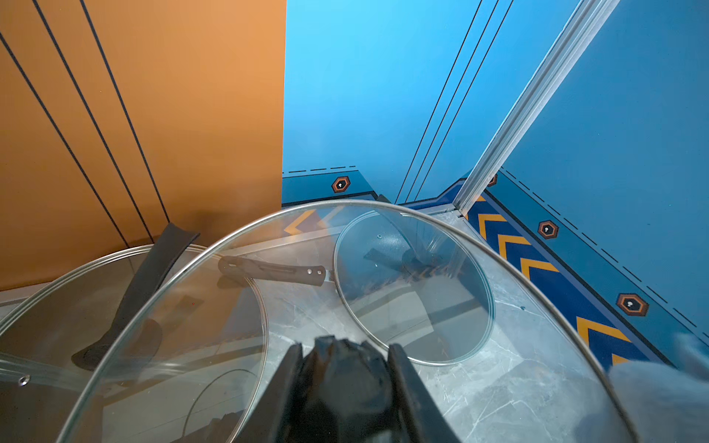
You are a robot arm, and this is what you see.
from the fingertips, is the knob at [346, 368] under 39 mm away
yes

